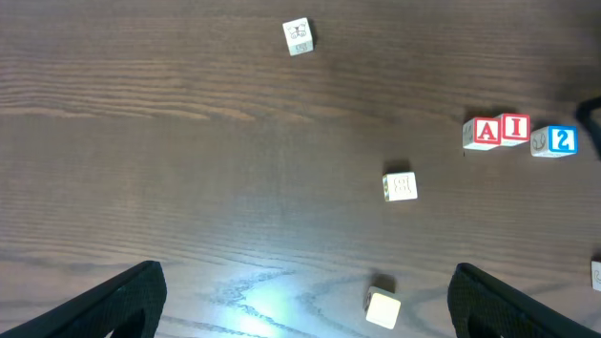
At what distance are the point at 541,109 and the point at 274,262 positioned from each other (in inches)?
14.56

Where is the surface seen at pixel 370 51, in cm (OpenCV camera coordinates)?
(8.9, -15.0, 39.3)

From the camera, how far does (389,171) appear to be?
14.67 inches

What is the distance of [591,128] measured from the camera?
0.929ft

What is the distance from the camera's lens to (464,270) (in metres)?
0.086

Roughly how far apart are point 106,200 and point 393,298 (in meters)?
0.369

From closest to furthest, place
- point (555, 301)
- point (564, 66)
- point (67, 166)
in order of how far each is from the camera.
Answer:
point (555, 301), point (564, 66), point (67, 166)

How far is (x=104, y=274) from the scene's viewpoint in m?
0.387

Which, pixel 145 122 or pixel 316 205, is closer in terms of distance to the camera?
pixel 316 205

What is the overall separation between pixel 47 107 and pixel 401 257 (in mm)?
503

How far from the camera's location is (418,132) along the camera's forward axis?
0.375 m

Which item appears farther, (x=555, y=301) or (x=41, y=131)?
(x=41, y=131)

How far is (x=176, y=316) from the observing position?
0.373 metres

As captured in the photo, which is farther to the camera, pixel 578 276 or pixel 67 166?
pixel 67 166

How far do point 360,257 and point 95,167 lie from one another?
1.170ft

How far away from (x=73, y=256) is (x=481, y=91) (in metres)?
0.550

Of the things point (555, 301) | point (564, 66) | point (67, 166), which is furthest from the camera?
point (67, 166)

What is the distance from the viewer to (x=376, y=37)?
1.295 feet

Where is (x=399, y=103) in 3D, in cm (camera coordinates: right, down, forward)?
(12.2, -8.1, 38.2)

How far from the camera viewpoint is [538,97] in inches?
14.50

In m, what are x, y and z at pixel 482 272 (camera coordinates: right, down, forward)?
(0.049, 0.028, 0.082)

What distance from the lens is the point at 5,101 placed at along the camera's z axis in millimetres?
429

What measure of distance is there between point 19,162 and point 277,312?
0.395m
